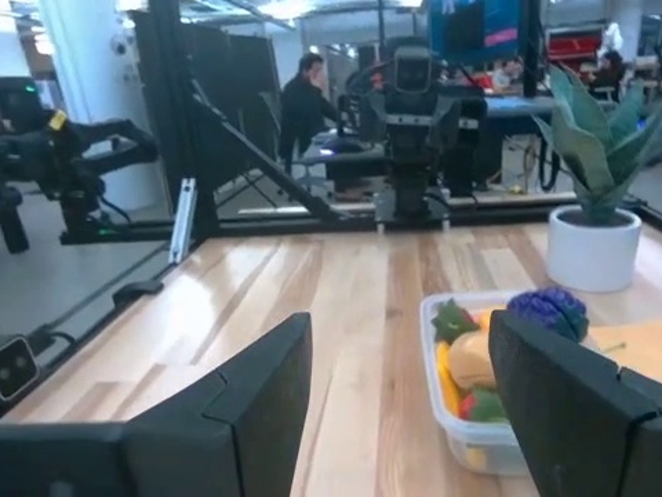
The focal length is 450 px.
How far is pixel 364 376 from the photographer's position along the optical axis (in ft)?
1.291

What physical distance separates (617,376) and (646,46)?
6318mm

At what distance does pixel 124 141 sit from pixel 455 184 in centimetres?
79.2

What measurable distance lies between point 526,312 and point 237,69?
5.160m

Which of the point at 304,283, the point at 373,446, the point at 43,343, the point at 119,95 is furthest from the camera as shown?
the point at 119,95

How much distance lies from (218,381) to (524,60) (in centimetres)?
113.7

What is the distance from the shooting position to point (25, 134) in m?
0.725

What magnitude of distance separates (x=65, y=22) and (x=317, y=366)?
14.098 ft

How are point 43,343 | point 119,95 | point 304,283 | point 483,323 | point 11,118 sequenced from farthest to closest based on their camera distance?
point 119,95 → point 11,118 → point 304,283 → point 43,343 → point 483,323

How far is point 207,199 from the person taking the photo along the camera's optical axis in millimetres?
794

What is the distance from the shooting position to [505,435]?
0.246 m

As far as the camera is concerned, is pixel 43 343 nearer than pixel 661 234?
Yes

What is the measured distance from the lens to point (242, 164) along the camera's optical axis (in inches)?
32.83

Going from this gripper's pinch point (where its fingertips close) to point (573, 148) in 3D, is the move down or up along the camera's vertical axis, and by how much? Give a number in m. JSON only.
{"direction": "up", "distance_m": 0.122}

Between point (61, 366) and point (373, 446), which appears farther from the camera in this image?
point (61, 366)

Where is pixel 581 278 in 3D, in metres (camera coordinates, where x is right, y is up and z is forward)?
(0.285, -0.034, 0.490)

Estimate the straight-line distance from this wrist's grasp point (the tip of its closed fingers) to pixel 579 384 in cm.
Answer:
4.7

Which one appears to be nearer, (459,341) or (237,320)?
(459,341)

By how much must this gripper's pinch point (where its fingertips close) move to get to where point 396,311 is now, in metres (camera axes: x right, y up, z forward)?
(0.056, -0.051, 0.389)

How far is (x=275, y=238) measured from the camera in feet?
2.546

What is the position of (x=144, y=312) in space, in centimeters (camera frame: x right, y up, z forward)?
(-22.4, -7.8, 55.4)

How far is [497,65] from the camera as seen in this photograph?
3.464 ft

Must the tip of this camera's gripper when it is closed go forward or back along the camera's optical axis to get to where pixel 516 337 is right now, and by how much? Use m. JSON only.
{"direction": "back", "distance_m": 0.021}

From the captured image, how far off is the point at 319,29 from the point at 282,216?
15.195 feet

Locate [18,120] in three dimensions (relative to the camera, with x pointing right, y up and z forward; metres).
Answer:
(-0.477, 0.195, 0.714)

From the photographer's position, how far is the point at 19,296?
9.527 feet

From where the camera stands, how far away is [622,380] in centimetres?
6.6
